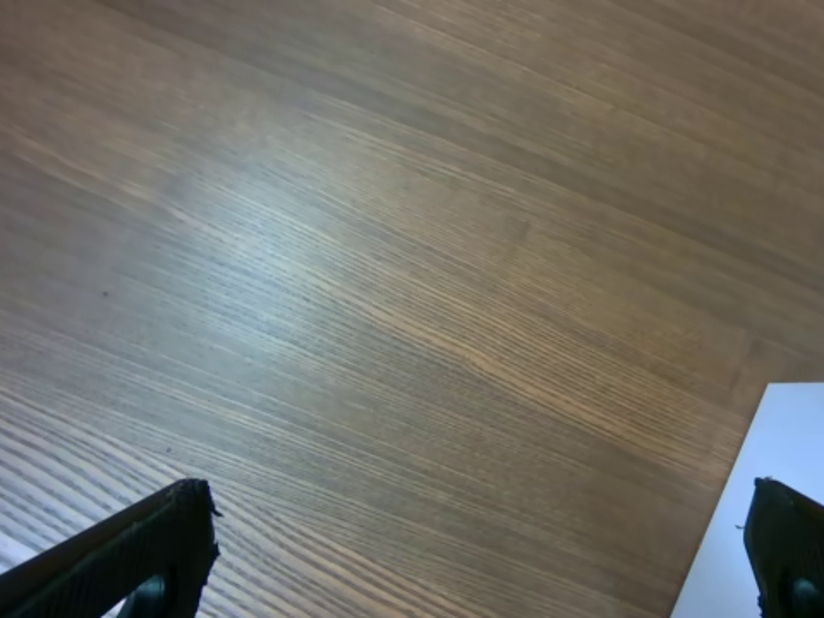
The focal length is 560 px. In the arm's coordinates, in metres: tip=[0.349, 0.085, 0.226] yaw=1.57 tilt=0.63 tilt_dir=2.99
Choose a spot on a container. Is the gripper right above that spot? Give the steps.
Container: pixel (792, 464)
Where the gripper would land: (438, 432)
Offset right in the picture ≈ 0.186 m
Offset up in the picture ≈ -0.015 m
Picture right, in the arm's axes = (cos(yaw), sin(yaw)) = (cos(1.57), sin(1.57)) = (0.001, 1.000)
Picture up, in the arm's axes = (-sin(yaw), cos(yaw)) = (-1.000, 0.001)
Move = offset right × picture right + offset up × picture up = 0.186 × (0.001, 1.000) + (-0.015) × (-1.000, 0.001) = (0.015, 0.186) m
New position = tip + move = (0.349, 0.085) + (0.015, 0.186) = (0.364, 0.271) m
Distance to move = √(0.015² + 0.186²) = 0.187 m
Lined up (within 0.02 m)? 0.187 ≥ 0.02, so no
